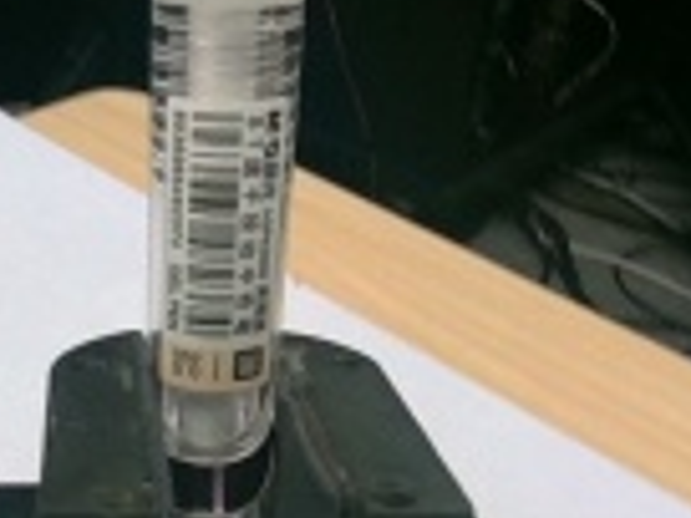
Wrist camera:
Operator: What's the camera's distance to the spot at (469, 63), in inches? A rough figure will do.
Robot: I'd say 63 in.
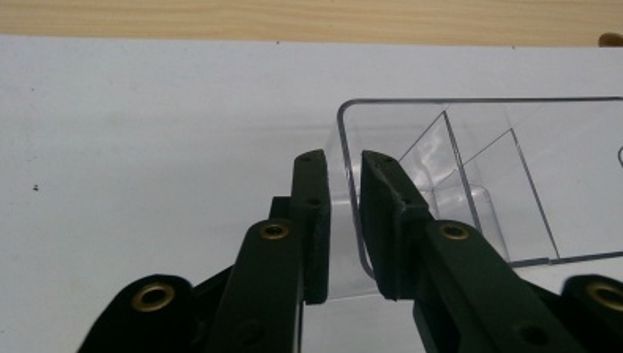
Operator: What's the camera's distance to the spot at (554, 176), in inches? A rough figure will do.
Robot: I'd say 9 in.
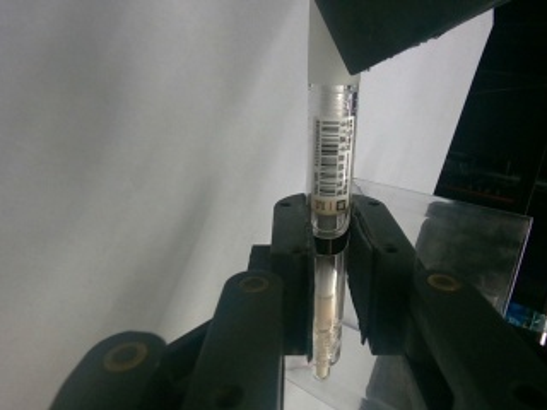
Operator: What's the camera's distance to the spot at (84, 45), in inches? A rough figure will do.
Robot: I'd say 4 in.
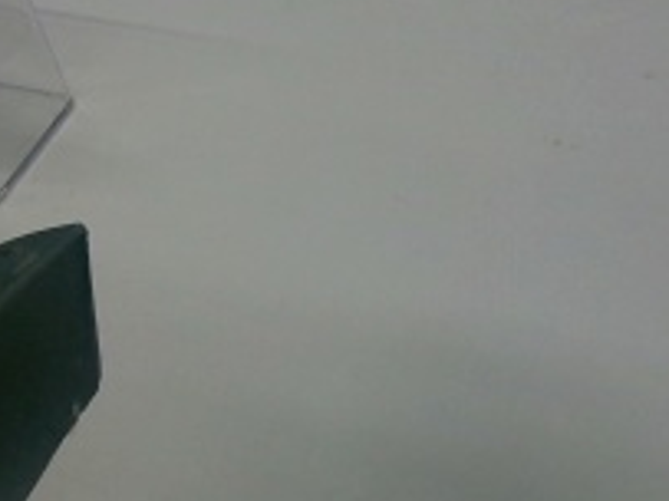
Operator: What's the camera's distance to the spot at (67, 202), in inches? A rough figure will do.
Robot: I'd say 9 in.
